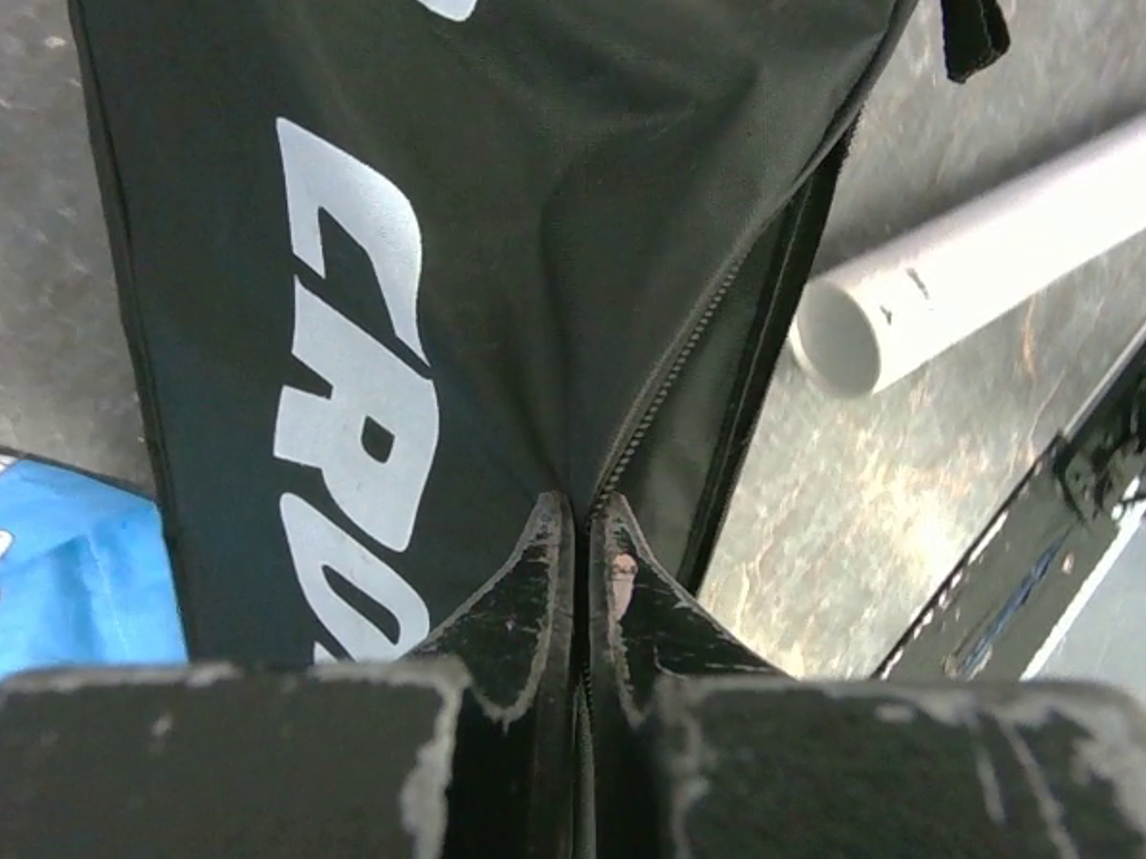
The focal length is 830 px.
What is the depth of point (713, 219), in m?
0.14
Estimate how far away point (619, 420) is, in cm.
13.9
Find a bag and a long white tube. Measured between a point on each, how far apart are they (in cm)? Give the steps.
Bag: at (472, 150), depth ≈ 16.6 cm
Long white tube: at (890, 307), depth ≈ 40.3 cm
Gap in the image plane ≈ 16.8 cm
Depth gap = 40.3 - 16.6 = 23.7 cm
Distance = √(gap in the image plane² + depth gap²) = √(16.8² + 23.7²) = 29.1 cm
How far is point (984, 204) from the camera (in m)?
0.46
